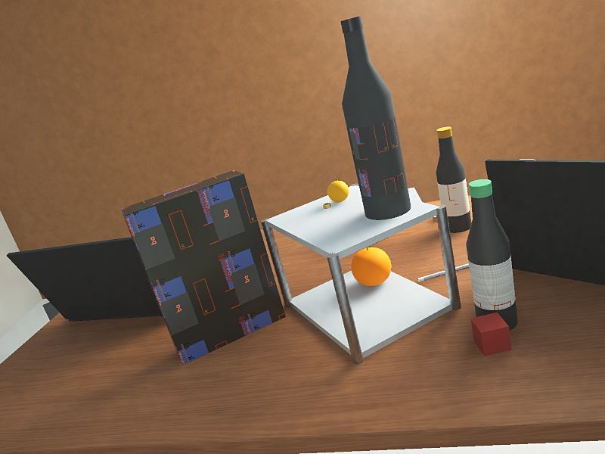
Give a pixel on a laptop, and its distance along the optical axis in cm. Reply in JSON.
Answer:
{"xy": [91, 279], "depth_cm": 104.8}

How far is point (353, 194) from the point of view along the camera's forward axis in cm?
94.5

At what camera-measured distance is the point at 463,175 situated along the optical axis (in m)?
1.080

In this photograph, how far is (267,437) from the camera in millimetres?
667

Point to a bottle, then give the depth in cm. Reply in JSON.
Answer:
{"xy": [452, 183], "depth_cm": 107.5}

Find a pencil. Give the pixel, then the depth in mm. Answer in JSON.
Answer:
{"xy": [441, 273], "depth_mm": 952}

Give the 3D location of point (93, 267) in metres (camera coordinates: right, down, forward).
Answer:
(-0.427, 0.083, 1.018)

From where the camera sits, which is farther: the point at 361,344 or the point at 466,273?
the point at 466,273

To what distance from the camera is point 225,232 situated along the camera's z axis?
2.833ft

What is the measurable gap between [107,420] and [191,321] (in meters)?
0.200

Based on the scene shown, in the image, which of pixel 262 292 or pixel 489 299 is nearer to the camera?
pixel 489 299

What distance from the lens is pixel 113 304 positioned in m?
1.094

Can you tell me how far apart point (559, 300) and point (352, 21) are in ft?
1.760

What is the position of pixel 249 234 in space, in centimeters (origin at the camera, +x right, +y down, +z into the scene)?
(-9.4, 1.3, 88.3)

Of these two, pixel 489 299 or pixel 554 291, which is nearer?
pixel 489 299

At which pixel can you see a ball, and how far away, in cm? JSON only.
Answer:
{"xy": [338, 191], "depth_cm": 90.0}

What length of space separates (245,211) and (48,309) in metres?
1.297

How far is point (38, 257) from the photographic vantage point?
3.385ft

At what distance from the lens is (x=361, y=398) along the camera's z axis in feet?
2.277

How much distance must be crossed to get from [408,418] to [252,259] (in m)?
0.391

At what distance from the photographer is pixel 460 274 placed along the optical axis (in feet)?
3.096
